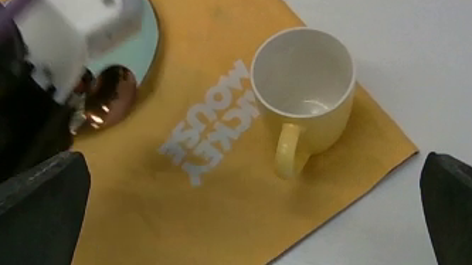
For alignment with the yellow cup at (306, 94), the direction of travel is right.
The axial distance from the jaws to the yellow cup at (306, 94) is 10 inches.
